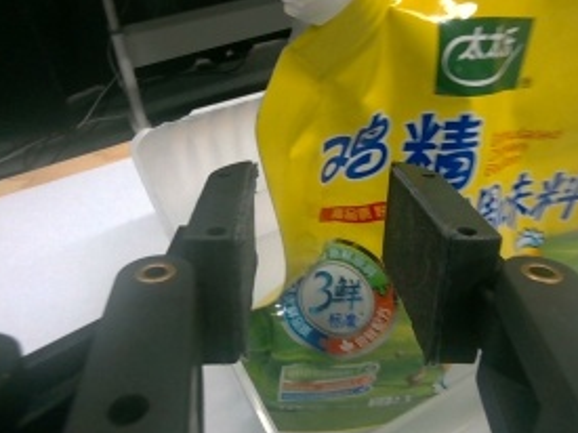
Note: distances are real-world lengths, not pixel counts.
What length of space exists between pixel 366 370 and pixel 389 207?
0.251 ft

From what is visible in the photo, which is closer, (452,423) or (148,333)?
(148,333)

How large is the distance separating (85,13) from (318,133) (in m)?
1.728

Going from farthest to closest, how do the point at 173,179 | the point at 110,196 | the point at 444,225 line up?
1. the point at 110,196
2. the point at 173,179
3. the point at 444,225

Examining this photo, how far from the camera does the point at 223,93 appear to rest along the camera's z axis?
76.50 inches

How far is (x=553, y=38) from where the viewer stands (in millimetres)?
124

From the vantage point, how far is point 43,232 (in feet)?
1.096

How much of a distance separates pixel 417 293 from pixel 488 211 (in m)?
0.056

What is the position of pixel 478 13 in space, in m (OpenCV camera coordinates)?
(0.048, -0.051, 0.114)

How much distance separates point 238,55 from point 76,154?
944 millimetres

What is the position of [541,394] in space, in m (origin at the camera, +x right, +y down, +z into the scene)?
(0.033, 0.024, 0.060)

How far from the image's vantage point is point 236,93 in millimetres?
1940

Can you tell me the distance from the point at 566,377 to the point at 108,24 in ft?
5.382

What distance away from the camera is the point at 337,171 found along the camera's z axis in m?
0.134

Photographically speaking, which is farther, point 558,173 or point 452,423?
point 452,423

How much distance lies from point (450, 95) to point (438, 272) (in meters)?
0.058

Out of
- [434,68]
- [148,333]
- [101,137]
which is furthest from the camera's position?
[101,137]

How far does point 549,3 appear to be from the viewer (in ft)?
0.392

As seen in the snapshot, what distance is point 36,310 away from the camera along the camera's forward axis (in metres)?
0.279

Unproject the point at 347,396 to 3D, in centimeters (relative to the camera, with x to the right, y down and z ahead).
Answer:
(2.2, 6.8, 17.2)

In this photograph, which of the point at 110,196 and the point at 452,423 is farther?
the point at 110,196

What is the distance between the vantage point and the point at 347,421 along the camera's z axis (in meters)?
0.180

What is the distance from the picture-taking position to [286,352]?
16.2 cm
